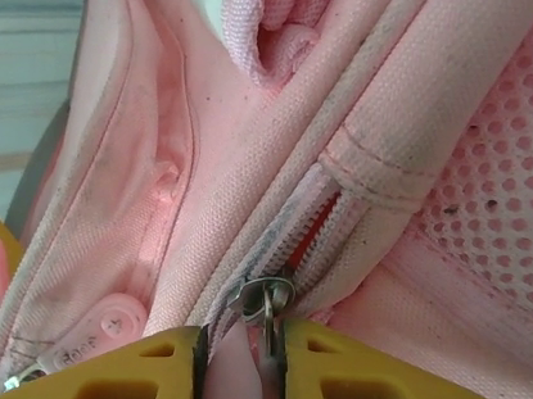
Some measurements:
[request] If I want the fingers aimed exactly at the metal slider at pixel column 270, row 295, how do I shift them without going forward? Report lengths in inches. Reply in plain English.
[reply] Move the gripper 0.1 inches right and 0.5 inches up.
[request] What's the camera depth reading for the metal slider at pixel column 270, row 295? Report lengths in inches. Reply in plain English.
[reply] Somewhere near 3.6 inches.
